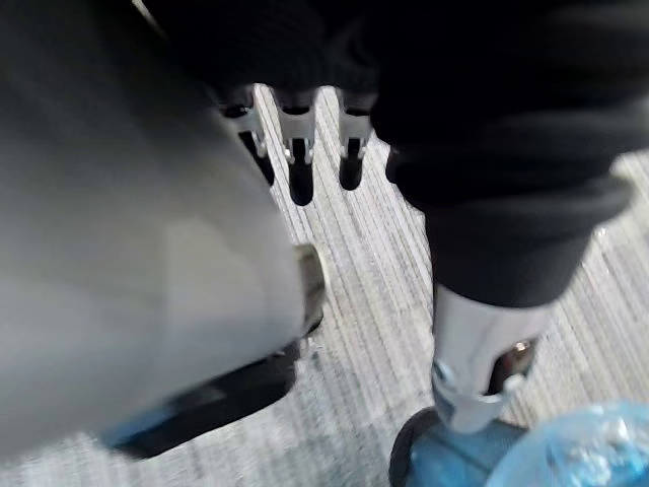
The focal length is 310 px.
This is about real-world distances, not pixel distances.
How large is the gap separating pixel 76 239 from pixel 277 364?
7.2 cm

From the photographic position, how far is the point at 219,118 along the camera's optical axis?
0.260ft

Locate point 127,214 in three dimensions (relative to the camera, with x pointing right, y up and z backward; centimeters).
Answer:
(-4.3, 0.8, -6.4)

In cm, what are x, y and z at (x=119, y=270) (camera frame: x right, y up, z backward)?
(-4.4, -0.4, -6.3)

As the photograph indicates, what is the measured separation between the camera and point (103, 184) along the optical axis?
0.062 metres

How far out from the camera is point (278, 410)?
387mm

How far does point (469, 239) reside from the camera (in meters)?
0.049

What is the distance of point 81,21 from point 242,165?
0.040 metres

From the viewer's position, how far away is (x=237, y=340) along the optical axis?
8.7 cm

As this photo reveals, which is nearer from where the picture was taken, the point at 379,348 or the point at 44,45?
the point at 44,45

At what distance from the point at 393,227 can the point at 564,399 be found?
365mm

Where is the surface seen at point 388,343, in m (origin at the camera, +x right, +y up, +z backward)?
(0.080, -0.129, -0.434)

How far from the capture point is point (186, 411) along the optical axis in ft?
0.305

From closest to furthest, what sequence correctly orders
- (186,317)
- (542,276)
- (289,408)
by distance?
(542,276)
(186,317)
(289,408)

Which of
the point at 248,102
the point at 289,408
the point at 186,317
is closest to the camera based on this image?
the point at 186,317

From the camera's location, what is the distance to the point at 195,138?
0.236 ft

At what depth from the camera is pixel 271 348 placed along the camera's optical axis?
9.9 centimetres

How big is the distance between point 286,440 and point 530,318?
0.407m

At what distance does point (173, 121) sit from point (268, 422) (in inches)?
15.66

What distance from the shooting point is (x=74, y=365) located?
0.060 metres

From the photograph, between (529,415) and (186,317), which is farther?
(529,415)

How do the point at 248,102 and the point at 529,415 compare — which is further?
the point at 529,415
